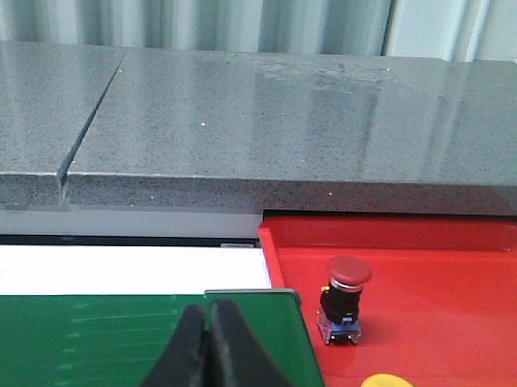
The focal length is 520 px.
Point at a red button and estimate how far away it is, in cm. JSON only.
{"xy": [349, 271], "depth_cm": 45.2}
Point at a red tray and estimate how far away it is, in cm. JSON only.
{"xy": [455, 302], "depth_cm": 53.6}
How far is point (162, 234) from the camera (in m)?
0.614
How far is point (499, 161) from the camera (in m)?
0.640
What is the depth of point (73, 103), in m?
0.757
